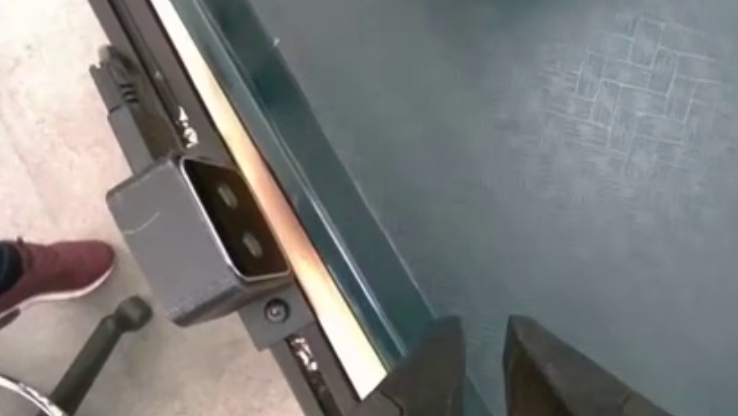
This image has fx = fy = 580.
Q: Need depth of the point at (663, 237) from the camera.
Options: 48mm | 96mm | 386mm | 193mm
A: 193mm
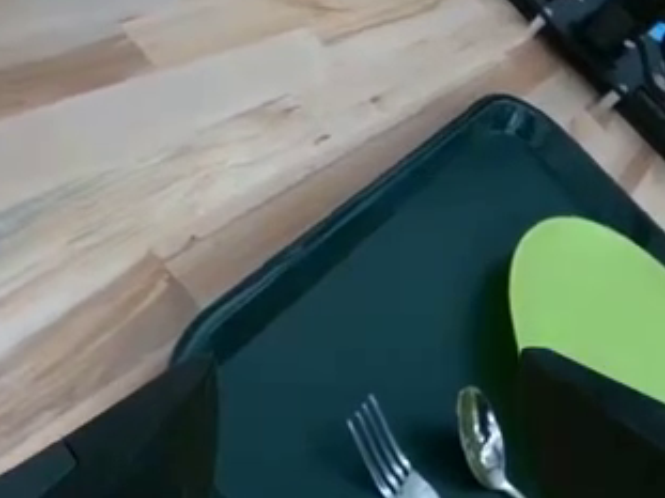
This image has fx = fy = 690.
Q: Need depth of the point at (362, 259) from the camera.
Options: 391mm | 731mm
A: 391mm
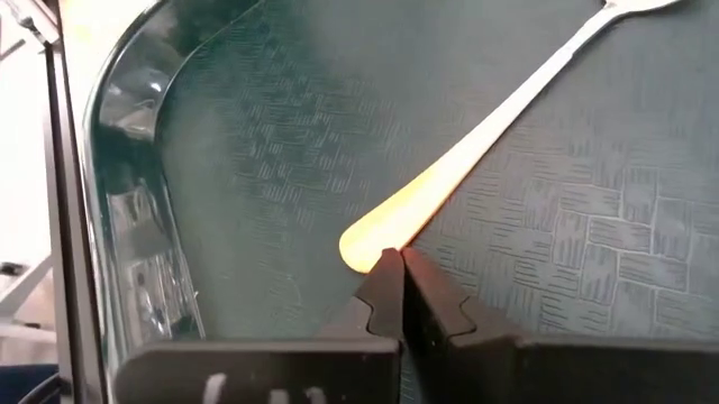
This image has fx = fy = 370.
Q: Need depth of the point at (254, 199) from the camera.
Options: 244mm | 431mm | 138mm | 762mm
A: 138mm
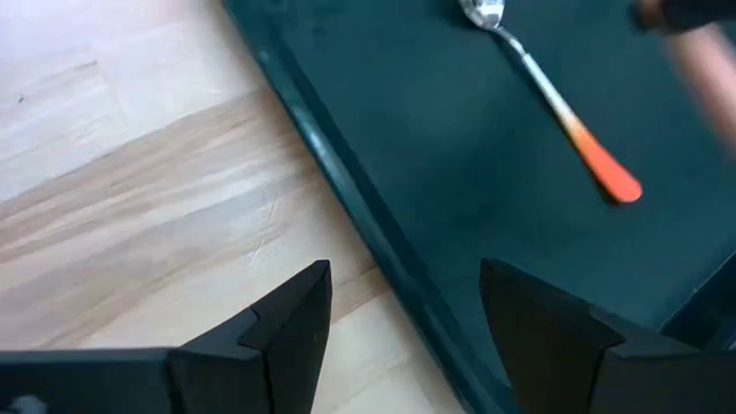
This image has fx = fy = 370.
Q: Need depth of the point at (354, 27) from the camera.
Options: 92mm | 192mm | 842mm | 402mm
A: 192mm
